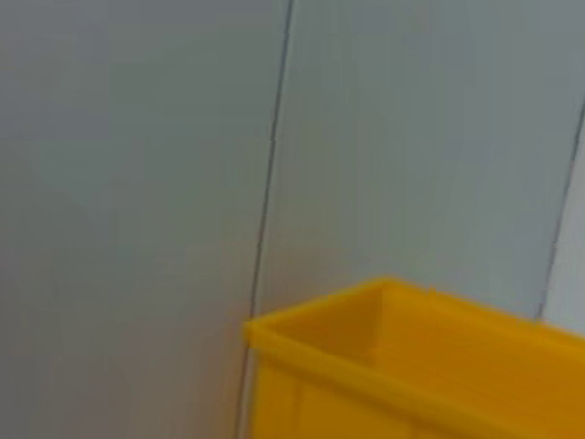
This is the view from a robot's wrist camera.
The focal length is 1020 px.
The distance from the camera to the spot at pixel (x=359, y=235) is 0.618 metres.
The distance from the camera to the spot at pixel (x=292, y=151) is 0.543 metres.
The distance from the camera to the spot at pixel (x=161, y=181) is 0.466 metres.
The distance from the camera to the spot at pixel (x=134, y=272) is 0.466 metres.
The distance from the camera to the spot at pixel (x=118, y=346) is 0.469 metres.
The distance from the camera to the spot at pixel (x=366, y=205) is 0.617 metres.
